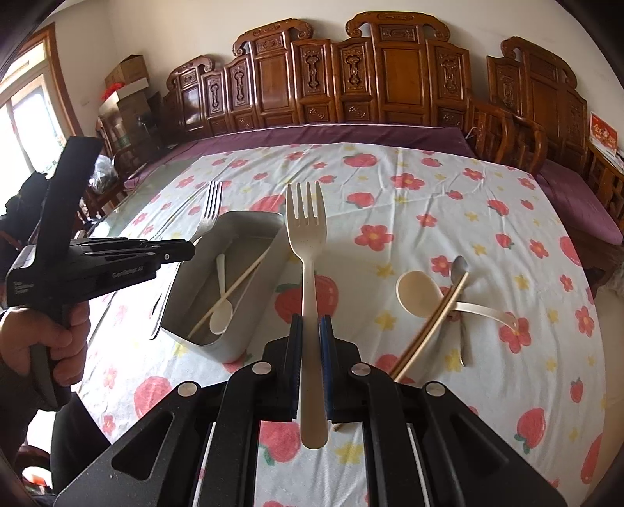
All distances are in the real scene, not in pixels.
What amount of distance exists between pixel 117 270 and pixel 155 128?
6.278ft

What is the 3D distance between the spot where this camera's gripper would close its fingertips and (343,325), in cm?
14.2

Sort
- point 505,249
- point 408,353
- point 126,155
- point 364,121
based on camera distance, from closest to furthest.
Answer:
point 408,353
point 505,249
point 364,121
point 126,155

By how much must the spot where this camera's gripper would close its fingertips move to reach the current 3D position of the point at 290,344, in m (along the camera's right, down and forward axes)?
(-0.009, -0.003, -0.035)

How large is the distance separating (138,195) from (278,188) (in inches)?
23.67

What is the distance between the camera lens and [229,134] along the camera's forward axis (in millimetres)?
1299

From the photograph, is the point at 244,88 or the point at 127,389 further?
the point at 244,88

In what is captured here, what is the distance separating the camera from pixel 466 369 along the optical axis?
19.7 cm

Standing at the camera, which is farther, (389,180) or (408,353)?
(389,180)

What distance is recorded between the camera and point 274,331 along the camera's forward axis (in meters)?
0.271

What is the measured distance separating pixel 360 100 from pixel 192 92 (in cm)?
119.4

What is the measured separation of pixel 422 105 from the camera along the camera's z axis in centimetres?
88.3

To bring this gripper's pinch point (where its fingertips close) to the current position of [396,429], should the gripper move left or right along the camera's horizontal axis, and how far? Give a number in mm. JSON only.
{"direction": "right", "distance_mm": 22}

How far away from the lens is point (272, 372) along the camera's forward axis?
0.077 m

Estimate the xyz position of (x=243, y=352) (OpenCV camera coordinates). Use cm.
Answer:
(-7.7, 10.3, 25.7)

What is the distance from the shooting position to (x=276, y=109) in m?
1.169

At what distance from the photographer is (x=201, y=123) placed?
137.4 cm

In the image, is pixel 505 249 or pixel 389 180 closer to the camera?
pixel 505 249

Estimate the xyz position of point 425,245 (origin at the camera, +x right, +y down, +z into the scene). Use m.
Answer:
(0.166, -0.026, 0.318)

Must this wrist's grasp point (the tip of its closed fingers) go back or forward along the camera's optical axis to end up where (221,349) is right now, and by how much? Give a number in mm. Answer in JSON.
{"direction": "forward", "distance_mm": 94}

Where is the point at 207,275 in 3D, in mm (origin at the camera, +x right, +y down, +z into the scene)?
(-158, 19, 345)

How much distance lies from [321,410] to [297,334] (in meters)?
0.036

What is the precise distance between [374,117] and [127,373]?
4.331 ft

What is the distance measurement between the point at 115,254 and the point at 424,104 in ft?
4.153

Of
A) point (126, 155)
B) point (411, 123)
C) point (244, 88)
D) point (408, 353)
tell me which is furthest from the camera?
point (126, 155)

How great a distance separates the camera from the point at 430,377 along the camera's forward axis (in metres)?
0.203

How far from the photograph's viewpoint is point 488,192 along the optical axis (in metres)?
0.380
